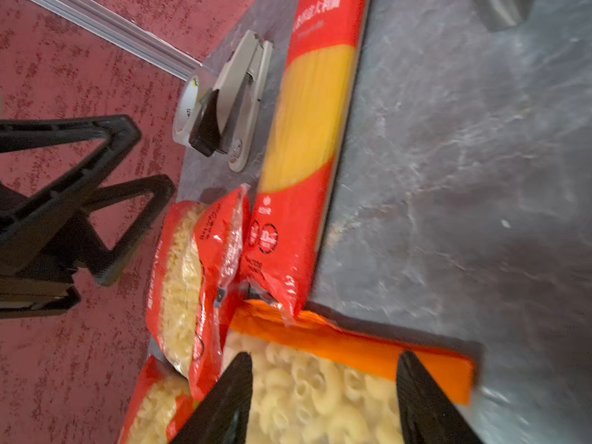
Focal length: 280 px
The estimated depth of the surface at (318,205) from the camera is 7.8in.
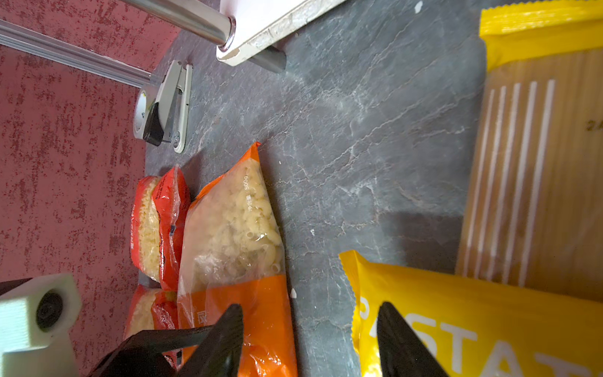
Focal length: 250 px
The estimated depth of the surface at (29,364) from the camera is 5.7in.
